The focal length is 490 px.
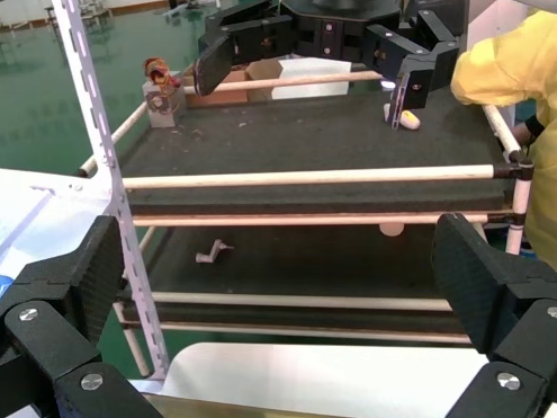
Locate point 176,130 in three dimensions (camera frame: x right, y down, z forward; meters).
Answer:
(-0.337, -0.258, 1.585)

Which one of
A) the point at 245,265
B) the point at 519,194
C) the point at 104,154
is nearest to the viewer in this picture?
the point at 104,154

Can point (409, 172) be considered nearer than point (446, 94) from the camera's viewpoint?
Yes

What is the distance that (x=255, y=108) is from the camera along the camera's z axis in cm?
167.2

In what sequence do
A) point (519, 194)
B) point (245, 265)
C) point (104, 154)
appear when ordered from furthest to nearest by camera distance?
point (245, 265)
point (519, 194)
point (104, 154)

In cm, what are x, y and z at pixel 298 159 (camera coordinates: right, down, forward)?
(5.1, -13.1, 129.5)

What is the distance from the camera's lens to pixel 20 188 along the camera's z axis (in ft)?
2.165

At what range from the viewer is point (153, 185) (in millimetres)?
1189

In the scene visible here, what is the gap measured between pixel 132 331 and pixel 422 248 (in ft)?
3.084

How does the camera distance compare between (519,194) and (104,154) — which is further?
(519,194)

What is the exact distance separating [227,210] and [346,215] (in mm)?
276

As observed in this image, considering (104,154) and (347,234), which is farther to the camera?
(347,234)

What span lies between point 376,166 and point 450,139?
229mm

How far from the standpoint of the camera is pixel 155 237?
1.579m

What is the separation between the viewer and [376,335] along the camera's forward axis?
53.82 inches

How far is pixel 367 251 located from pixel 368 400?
881 millimetres

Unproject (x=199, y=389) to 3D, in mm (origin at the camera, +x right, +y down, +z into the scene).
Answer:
(-119, 270, 730)

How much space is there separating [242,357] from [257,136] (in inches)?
32.12

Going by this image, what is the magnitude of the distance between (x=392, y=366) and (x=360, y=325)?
0.638 meters

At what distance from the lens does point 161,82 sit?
5.116ft

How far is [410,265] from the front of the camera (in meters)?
1.511

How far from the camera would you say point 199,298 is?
137.4cm

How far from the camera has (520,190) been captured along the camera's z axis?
1029 mm
